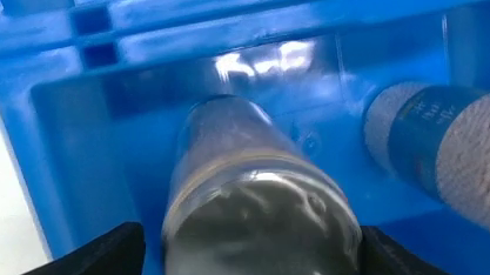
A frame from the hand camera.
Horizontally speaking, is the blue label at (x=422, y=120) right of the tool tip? Yes.
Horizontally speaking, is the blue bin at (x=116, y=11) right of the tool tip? No.
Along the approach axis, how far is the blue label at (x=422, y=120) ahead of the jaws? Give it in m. 0.079
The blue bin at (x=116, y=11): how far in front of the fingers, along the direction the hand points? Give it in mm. 53
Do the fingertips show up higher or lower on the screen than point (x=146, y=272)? Higher.
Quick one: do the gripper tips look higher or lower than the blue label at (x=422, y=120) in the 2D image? Lower.
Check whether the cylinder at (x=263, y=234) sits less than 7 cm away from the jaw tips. Yes.
